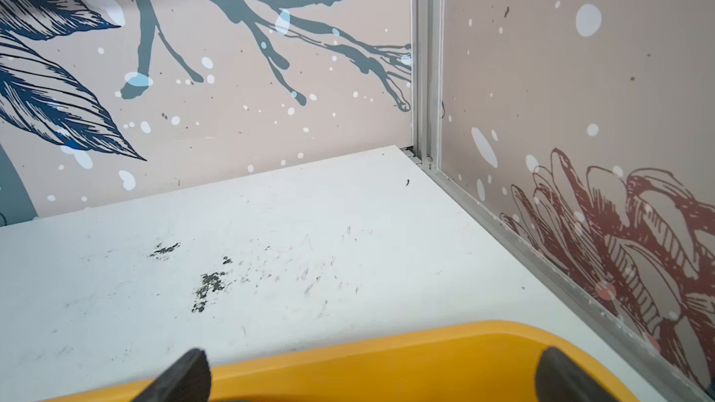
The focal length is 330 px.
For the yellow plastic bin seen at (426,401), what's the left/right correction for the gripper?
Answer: About 2.9 centimeters right.
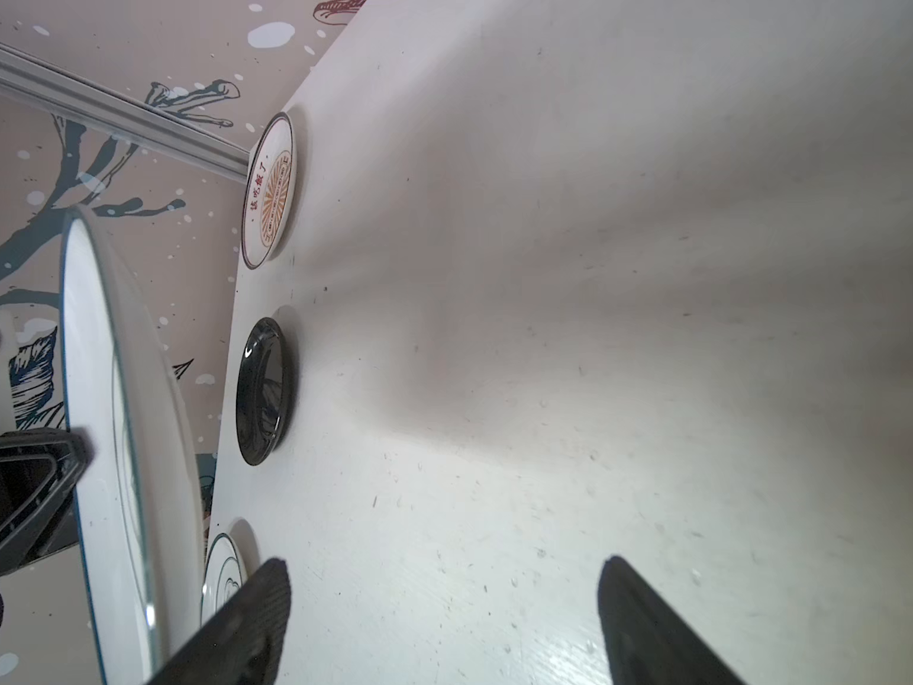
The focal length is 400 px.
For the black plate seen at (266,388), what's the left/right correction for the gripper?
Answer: About 19.0 centimeters left.
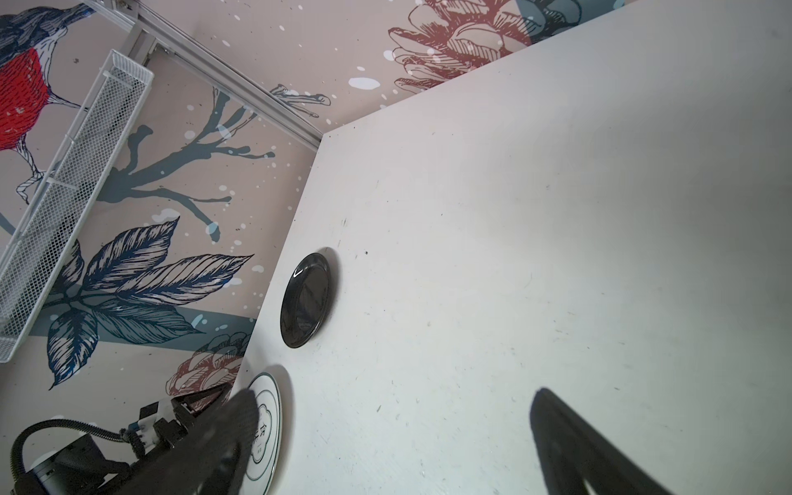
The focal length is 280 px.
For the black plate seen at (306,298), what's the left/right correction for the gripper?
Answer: About 14.6 centimeters left.
